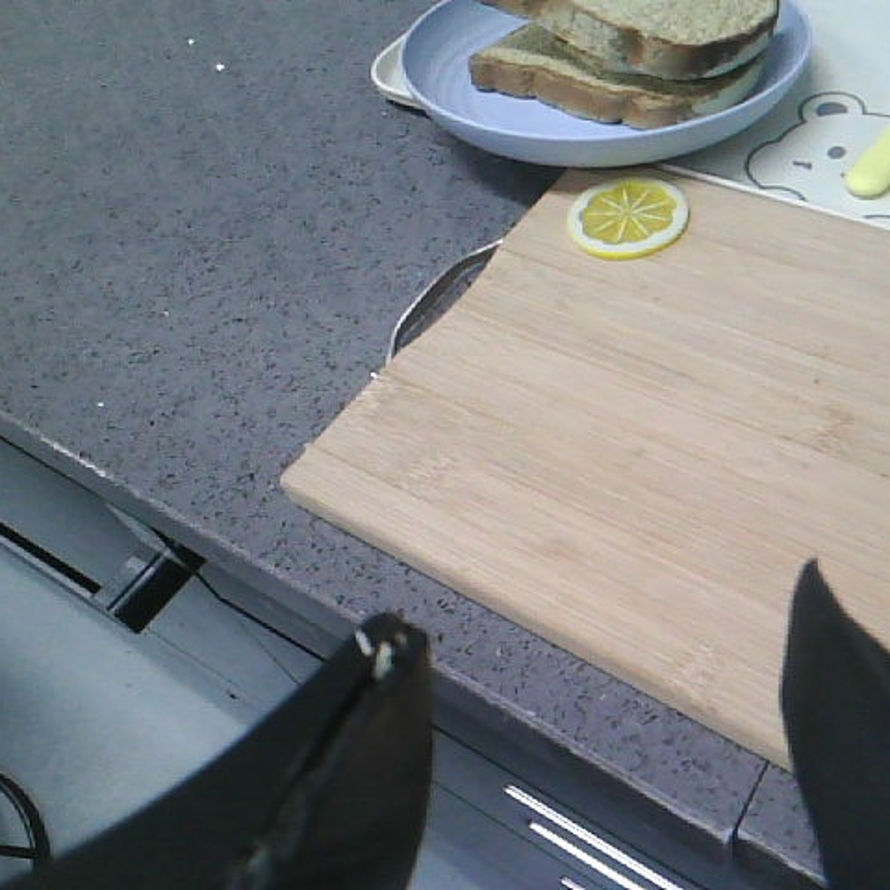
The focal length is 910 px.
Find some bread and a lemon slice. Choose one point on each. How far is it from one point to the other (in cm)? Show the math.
Bread: pixel (527, 63), depth ≈ 49.7 cm
Lemon slice: pixel (627, 217), depth ≈ 43.8 cm
Gap in the image plane ≈ 10.9 cm
Depth gap = 49.7 - 43.8 = 5.9 cm
Distance = √(gap in the image plane² + depth gap²) = √(10.9² + 5.9²) = 12.4 cm
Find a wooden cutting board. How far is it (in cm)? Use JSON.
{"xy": [614, 449], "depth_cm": 35.8}
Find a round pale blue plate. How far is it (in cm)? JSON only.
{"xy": [429, 63], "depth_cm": 52.0}
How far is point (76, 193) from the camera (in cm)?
54.3
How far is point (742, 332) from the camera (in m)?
0.39
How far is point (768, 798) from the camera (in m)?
0.29
